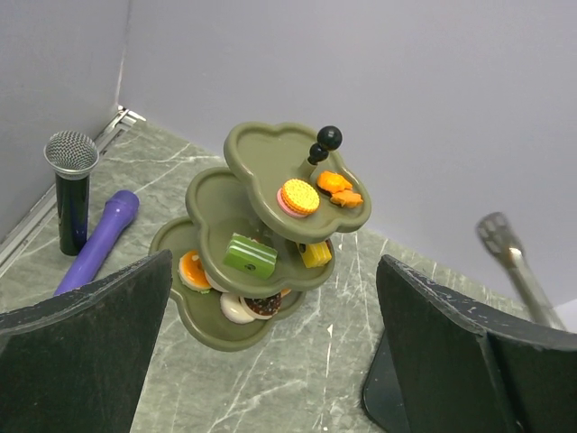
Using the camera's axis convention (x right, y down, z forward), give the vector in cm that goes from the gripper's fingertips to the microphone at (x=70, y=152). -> -22.6, -8.8, 22.6
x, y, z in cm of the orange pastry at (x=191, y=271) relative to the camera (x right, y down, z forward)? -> -15.0, 8.2, 55.2
